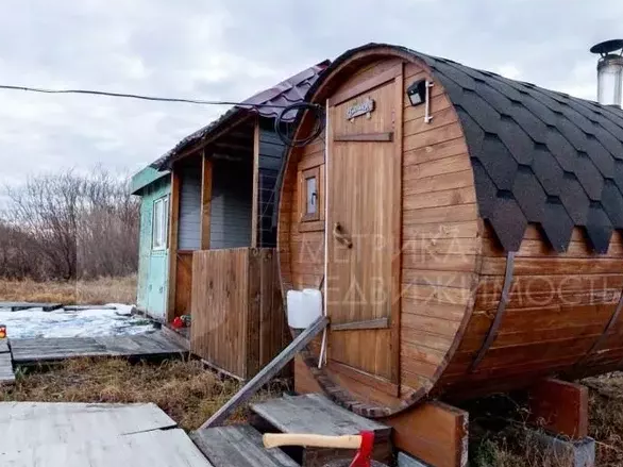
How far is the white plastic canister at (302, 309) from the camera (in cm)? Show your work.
Edges: (304, 288), (304, 329)
Real size ≈ 32.6 cm
Size in pixels = 329 - 288 = 41 px
Focal length ≈ 510 px
Depth = focal length · real size / size in pixels = 510 · 32.6 / 41 = 405.5 cm
